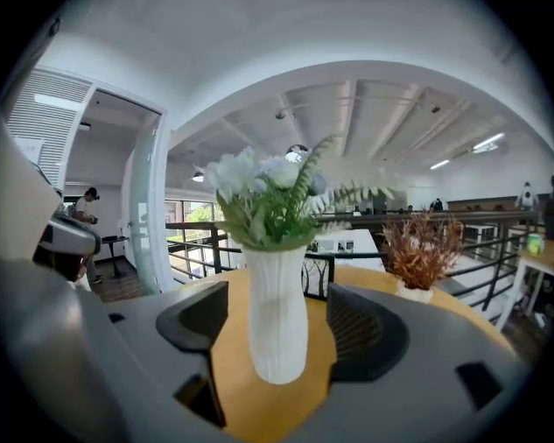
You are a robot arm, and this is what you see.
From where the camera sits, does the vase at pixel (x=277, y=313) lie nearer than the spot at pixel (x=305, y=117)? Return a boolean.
true

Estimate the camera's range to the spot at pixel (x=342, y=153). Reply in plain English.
Maybe 4.71 m.

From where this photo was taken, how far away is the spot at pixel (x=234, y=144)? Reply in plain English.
Roughly 3.51 m.

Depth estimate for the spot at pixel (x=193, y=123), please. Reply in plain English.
I'd say 1.12 m.

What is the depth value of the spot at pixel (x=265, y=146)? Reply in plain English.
Its depth is about 3.89 m.

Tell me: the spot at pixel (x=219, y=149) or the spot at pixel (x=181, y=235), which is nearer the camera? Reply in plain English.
The spot at pixel (x=219, y=149) is nearer.

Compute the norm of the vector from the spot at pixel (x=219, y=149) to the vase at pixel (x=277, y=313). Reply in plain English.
~4.61 m

